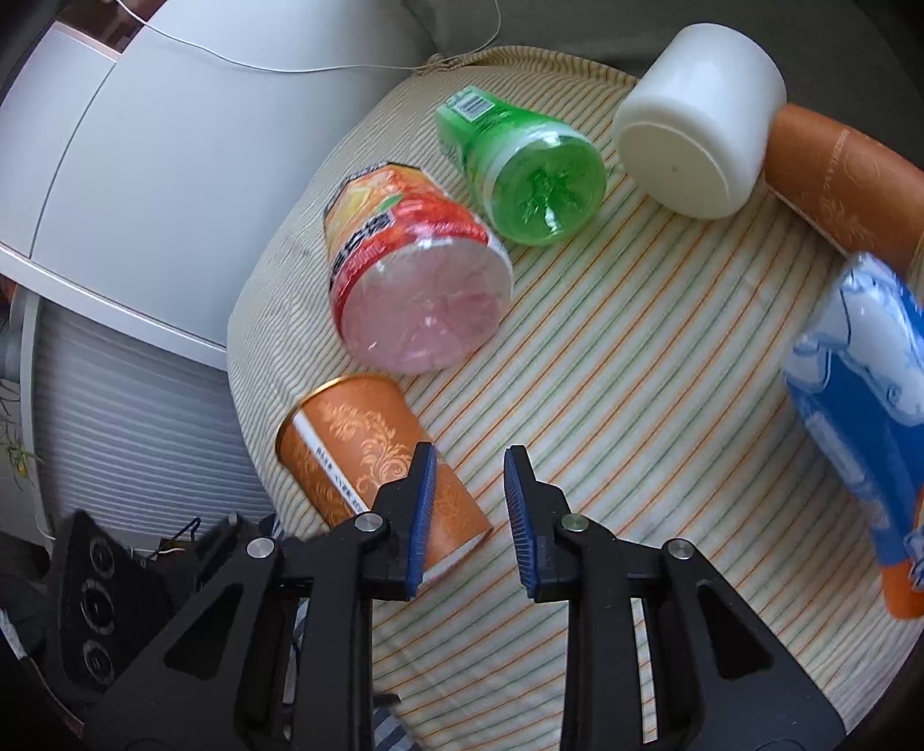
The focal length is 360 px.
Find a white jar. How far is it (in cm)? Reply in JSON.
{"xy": [699, 116], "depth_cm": 8.4}
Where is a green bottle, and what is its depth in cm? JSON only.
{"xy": [520, 174], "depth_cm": 13.6}
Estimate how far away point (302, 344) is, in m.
0.278
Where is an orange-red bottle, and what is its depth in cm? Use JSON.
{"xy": [416, 289], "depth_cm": 13.7}
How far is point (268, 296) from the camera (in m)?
0.353
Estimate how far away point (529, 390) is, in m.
0.162
